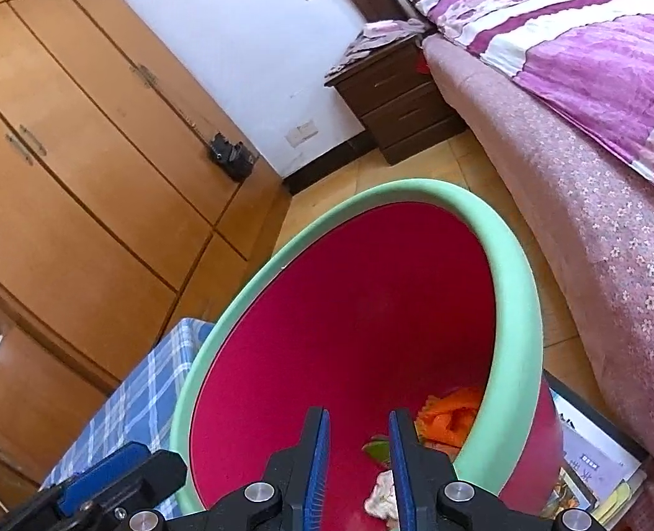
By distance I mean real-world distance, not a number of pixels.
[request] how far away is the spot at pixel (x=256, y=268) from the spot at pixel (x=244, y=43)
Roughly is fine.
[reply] Roughly 4 ft.
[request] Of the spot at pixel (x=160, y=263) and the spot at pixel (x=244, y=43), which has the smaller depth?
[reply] The spot at pixel (x=160, y=263).
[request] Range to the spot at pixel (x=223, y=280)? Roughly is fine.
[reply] Roughly 5 ft.
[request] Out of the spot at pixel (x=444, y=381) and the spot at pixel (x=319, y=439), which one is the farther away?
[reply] The spot at pixel (x=444, y=381).
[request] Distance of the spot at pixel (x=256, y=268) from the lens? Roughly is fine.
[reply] Roughly 6 ft.
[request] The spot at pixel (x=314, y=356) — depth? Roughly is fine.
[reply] Roughly 1 ft.
